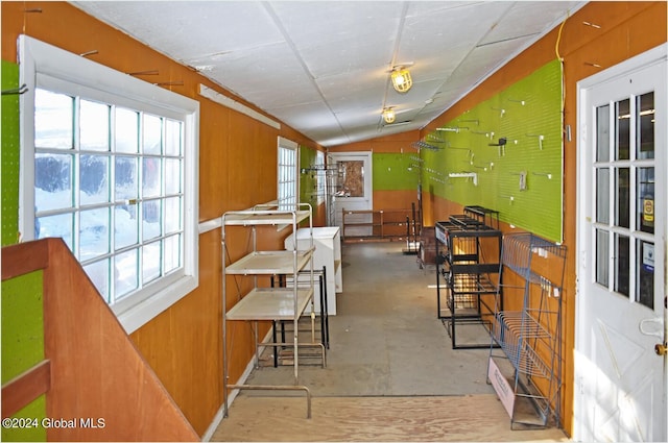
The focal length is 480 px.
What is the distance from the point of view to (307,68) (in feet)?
9.96

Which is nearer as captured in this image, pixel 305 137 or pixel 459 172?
pixel 459 172

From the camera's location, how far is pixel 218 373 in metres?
3.13

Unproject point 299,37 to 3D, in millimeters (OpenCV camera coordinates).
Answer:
(-171, -904, 2324)

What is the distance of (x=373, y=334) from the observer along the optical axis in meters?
4.72

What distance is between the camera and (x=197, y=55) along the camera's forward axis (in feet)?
7.73

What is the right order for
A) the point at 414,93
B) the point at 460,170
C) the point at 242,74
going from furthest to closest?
the point at 460,170, the point at 414,93, the point at 242,74

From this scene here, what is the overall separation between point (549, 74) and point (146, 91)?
8.02ft

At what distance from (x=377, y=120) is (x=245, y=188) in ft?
12.9

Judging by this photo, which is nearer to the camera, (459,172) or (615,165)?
(615,165)

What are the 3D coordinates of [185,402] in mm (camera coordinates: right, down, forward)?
(-794, 970, 2537)

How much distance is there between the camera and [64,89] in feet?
5.10

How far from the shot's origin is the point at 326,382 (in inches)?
142

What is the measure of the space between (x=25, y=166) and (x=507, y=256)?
3624mm

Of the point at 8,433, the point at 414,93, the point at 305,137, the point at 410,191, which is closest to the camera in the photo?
the point at 8,433

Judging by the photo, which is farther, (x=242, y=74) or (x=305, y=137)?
(x=305, y=137)

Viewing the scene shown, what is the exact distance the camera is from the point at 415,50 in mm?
3139

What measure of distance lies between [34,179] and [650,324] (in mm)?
2366

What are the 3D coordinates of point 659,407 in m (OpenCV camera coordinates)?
(1.32, 0.76, 1.93)

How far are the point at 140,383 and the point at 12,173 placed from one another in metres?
0.67

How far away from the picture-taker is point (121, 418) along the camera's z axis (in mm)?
1280

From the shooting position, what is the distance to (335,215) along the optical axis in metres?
11.2

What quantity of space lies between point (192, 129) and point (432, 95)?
3691 millimetres
